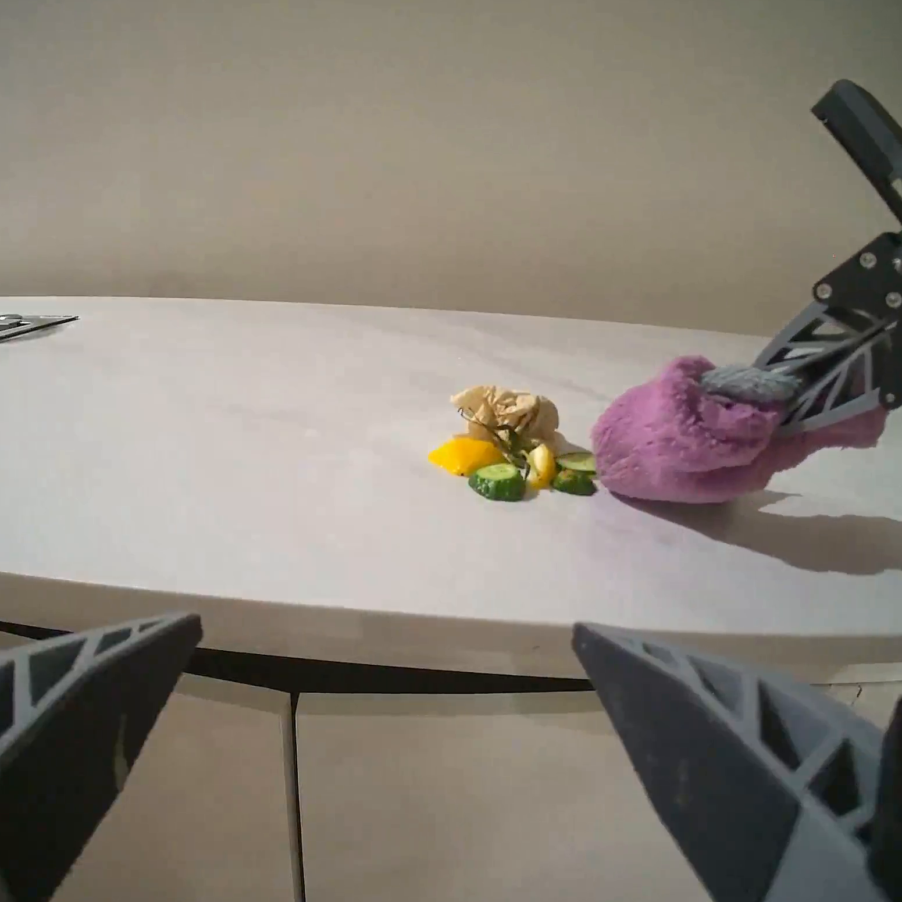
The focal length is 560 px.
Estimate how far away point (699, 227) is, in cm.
101.8
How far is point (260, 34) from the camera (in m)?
0.901
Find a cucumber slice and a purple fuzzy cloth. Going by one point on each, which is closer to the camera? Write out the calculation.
Cucumber slice: at (502, 482), depth ≈ 25.2 cm
Purple fuzzy cloth: at (667, 442), depth ≈ 21.9 cm
Compare the depths: 21.9 < 25.2
Closer to the camera: purple fuzzy cloth
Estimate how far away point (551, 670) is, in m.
0.171
